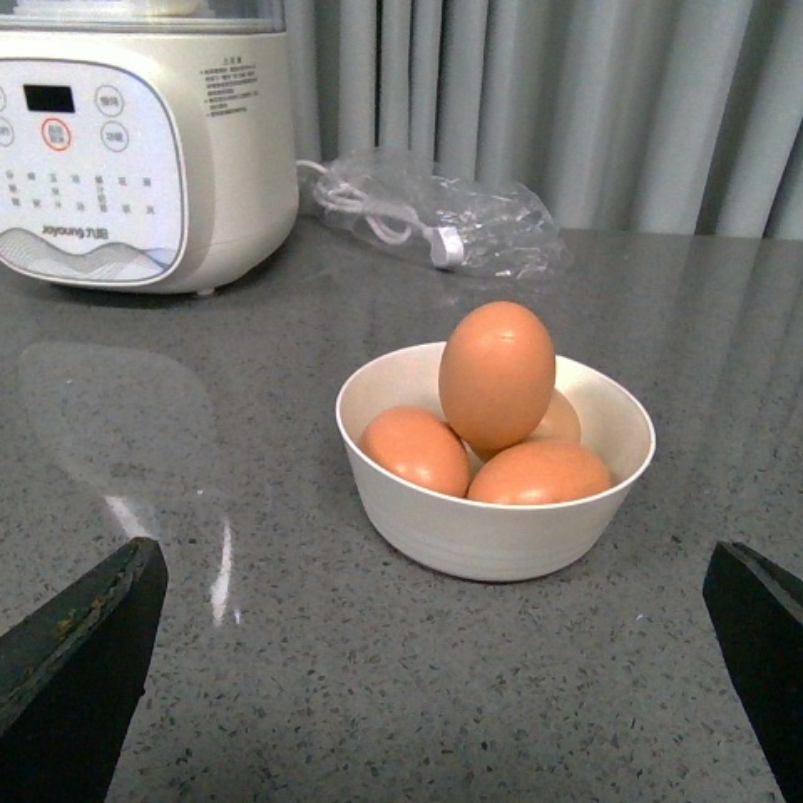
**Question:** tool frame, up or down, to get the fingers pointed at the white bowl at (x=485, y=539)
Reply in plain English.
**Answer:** In the gripper's frame, the vertical direction toward the white bowl at (x=485, y=539) is down.

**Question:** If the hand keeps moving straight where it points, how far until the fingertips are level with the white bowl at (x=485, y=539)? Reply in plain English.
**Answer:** Along where the gripper points, the separation between its tips and the white bowl at (x=485, y=539) is 3.6 in.

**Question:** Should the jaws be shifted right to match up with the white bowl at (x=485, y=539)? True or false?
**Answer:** true

